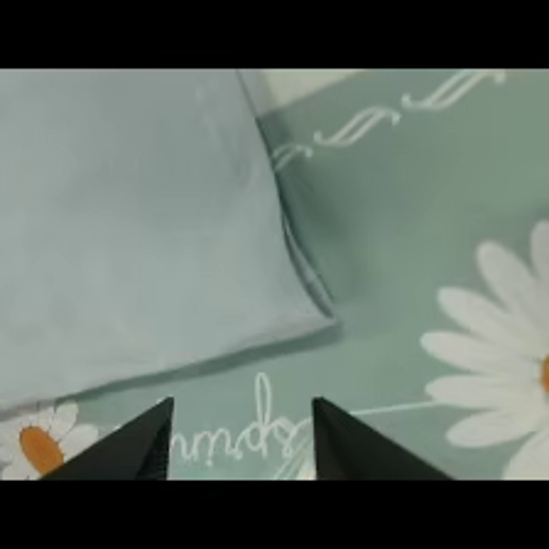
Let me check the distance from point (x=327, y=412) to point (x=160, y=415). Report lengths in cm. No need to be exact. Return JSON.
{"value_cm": 5}
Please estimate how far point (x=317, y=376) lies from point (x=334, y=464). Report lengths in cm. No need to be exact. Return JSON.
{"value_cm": 10}
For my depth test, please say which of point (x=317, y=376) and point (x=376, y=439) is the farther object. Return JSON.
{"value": "point (x=317, y=376)"}
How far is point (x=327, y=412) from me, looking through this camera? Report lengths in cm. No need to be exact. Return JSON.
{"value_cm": 18}
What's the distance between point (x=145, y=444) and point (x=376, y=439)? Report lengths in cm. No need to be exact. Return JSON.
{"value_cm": 6}
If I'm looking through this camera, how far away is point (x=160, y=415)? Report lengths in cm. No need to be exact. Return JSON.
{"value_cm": 17}
